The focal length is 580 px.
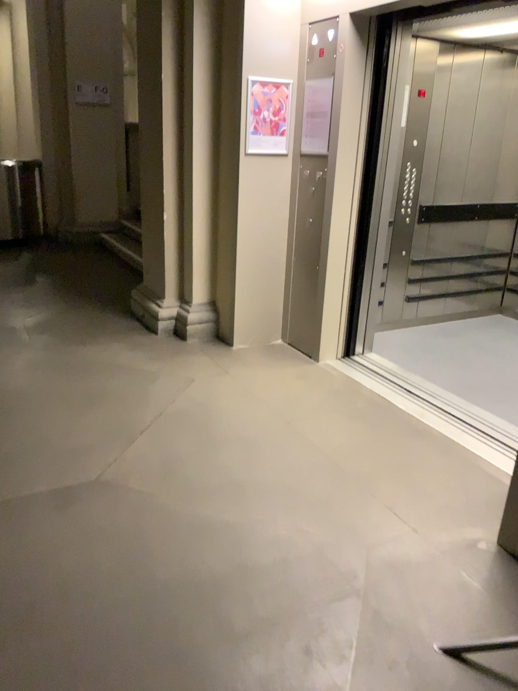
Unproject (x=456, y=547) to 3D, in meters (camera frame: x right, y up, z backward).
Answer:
(0.75, -0.79, -2.18)

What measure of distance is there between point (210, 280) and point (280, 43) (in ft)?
5.29

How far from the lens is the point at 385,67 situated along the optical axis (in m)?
3.46

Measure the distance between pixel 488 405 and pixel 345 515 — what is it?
4.68 feet

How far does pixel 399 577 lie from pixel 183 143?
3127mm

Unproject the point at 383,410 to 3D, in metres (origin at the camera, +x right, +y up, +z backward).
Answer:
(0.71, -0.41, -3.27)

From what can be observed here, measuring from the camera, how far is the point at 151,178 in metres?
4.40

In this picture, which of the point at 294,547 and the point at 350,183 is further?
the point at 350,183

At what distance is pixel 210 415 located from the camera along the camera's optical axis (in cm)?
314

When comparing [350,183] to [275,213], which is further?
[275,213]

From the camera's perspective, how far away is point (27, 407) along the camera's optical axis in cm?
311

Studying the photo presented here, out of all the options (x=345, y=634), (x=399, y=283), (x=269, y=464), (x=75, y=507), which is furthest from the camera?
(x=399, y=283)

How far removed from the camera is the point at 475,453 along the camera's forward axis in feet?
9.33

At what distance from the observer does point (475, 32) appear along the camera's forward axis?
3.37 metres

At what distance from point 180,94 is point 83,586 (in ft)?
10.5

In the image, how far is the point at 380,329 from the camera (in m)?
4.55

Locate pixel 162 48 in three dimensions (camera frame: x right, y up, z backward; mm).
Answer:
(-654, 1969, -3926)

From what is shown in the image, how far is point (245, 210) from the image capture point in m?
3.94

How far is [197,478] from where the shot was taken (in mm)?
2555

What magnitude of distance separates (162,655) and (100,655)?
0.18 meters

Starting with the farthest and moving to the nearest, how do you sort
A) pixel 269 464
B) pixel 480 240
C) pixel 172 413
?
pixel 480 240 > pixel 172 413 > pixel 269 464

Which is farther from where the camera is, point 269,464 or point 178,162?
point 178,162

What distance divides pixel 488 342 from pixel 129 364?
2683 millimetres
